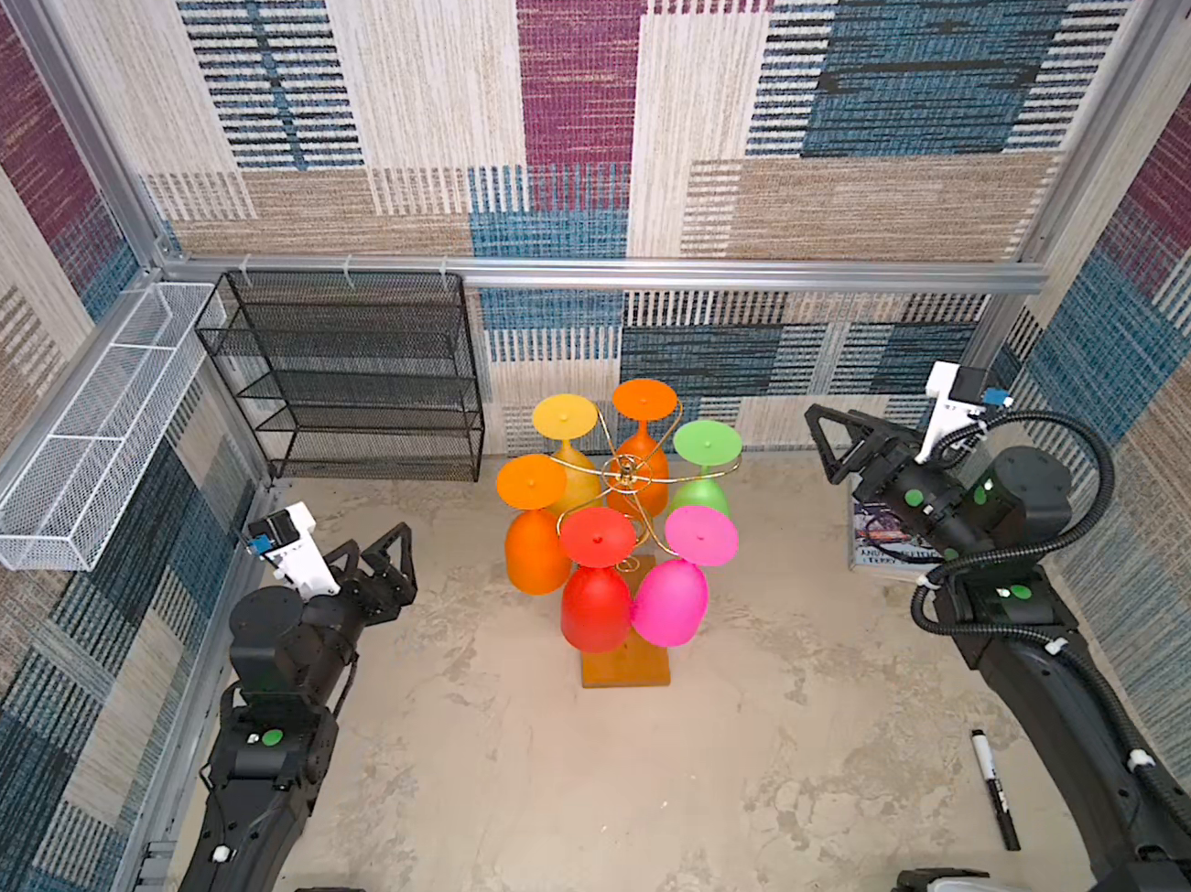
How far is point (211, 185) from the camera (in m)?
0.883
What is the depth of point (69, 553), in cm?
65.0
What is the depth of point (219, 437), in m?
1.133
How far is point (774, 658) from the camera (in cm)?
98.9
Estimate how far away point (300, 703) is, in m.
0.566
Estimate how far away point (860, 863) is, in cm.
81.7
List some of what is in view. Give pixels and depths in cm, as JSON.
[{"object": "red plastic wine glass", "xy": [596, 607], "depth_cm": 75.8}, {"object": "pink plastic wine glass", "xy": [669, 612], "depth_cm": 78.4}, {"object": "yellow plastic wine glass", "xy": [566, 417], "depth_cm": 80.6}, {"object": "gold wire glass rack", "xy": [628, 665], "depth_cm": 96.1}, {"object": "black mesh shelf unit", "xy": [334, 375], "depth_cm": 112.6}]
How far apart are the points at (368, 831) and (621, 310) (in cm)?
79.8
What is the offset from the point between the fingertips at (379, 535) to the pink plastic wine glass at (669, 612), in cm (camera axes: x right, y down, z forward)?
31.6, 8.7, 4.1
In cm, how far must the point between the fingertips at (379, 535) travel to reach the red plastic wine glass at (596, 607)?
24.6
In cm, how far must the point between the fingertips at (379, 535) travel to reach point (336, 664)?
16.3
